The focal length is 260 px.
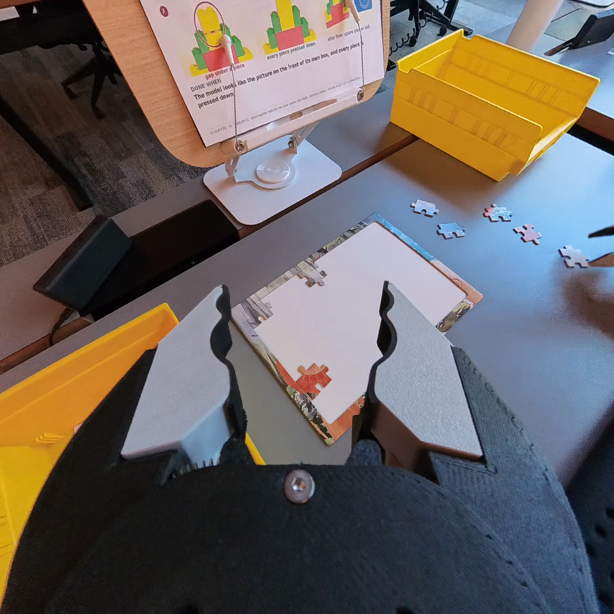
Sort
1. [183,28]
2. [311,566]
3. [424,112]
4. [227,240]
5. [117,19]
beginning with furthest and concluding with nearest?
[424,112], [227,240], [183,28], [117,19], [311,566]

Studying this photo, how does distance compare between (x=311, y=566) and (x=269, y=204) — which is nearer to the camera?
(x=311, y=566)

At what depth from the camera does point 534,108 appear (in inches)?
20.37

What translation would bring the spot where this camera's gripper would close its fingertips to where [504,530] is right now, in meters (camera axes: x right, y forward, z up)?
(0.037, -0.105, -0.055)

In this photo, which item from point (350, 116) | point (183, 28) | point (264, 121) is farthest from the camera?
point (350, 116)

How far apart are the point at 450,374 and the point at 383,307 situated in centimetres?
5.0

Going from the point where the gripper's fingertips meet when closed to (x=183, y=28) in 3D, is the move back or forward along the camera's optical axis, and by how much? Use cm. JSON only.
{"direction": "forward", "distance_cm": 8.7}

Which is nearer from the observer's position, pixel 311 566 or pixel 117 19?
pixel 311 566

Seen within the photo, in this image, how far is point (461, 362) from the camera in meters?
0.083

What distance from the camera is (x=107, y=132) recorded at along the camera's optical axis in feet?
5.611

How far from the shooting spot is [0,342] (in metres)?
0.342

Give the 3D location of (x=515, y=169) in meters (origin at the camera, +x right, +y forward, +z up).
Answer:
(0.360, 0.444, 0.237)

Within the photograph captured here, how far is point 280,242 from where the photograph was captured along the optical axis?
41.7 cm

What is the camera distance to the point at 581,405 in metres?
0.310

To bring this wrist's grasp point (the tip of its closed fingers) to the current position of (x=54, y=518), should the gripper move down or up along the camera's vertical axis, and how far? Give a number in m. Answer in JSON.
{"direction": "down", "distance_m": 0.055}

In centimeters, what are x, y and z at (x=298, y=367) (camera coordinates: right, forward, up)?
(-1.1, 32.8, -7.8)

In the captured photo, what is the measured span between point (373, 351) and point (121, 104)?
101.61 inches

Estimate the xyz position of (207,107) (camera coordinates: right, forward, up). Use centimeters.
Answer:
(-10.7, 27.6, 21.4)

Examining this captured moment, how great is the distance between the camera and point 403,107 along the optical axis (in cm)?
52.3

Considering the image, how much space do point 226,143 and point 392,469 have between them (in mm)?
355

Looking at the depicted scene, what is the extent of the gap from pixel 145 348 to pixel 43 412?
0.346ft

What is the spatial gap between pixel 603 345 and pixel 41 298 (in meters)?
0.778

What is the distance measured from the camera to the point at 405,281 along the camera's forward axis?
386 mm

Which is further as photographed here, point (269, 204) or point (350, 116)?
point (350, 116)

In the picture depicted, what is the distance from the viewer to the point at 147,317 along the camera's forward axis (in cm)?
24.8

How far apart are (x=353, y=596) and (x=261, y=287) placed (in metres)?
0.357

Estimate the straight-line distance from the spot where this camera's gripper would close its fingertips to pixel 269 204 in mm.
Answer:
346
